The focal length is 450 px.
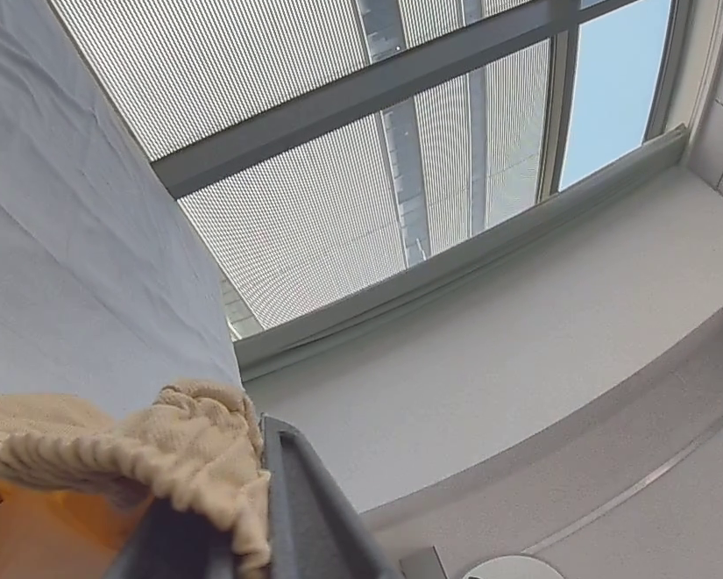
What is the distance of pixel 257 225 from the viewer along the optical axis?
1629 mm

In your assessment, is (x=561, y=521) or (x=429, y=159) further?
(x=561, y=521)

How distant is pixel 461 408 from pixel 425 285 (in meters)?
0.56

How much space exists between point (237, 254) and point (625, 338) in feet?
5.79

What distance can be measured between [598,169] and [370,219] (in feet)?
4.51

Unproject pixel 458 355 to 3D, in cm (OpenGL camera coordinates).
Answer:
(43.9, -30.0, -211.5)

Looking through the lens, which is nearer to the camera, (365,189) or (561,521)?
(365,189)

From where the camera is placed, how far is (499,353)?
2099 millimetres

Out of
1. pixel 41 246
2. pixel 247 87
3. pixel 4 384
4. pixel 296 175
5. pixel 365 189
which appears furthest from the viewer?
pixel 365 189

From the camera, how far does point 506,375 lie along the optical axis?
205.8cm

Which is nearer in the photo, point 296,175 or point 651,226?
point 296,175

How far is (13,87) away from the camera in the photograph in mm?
499

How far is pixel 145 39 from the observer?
100.5 centimetres

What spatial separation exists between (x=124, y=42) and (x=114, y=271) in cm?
73.1

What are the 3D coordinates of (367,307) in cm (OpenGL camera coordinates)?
(2.8, -8.1, -209.7)

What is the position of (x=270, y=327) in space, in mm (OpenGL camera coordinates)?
(-403, -178, -2047)

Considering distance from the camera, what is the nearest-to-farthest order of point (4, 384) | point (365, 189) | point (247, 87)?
1. point (4, 384)
2. point (247, 87)
3. point (365, 189)

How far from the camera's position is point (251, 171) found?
1.43 m

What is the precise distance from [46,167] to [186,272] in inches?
24.81

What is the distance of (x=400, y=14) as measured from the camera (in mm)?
1325

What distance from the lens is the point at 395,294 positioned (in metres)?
2.10

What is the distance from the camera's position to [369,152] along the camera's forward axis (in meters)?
1.59

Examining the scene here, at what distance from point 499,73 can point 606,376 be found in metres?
1.36
